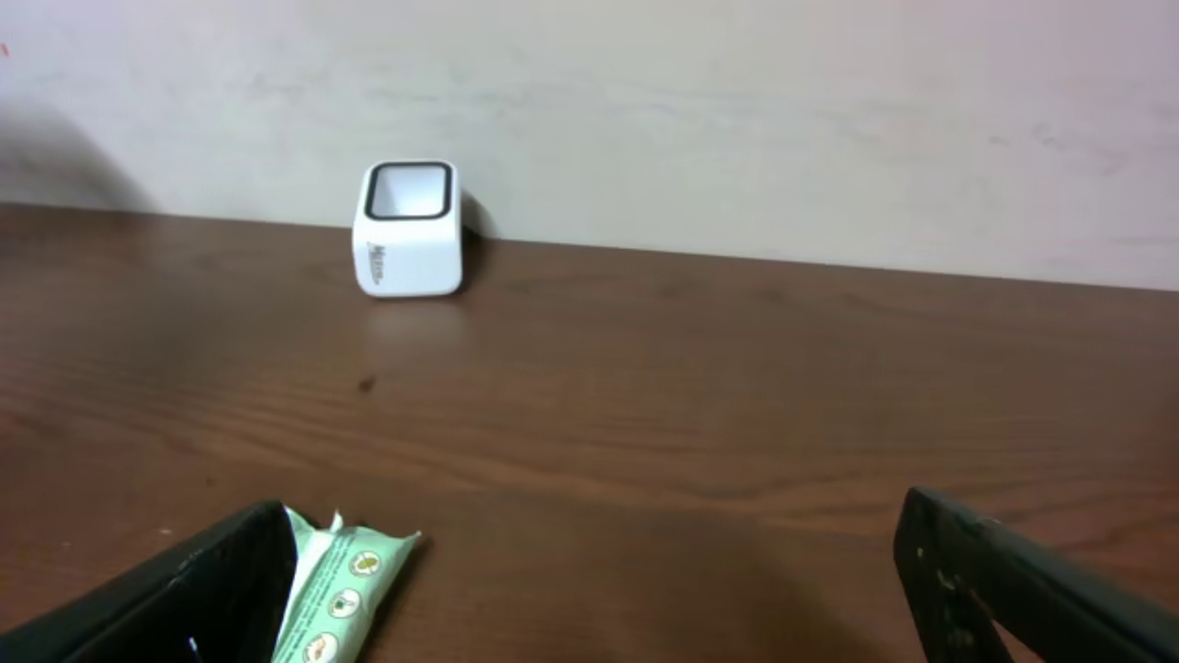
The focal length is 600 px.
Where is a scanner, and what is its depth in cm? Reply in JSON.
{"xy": [406, 229], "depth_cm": 48.0}
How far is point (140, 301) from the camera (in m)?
0.495
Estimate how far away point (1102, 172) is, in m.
0.512
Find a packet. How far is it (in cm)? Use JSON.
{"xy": [341, 581], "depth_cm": 24.3}
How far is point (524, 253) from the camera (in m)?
0.592
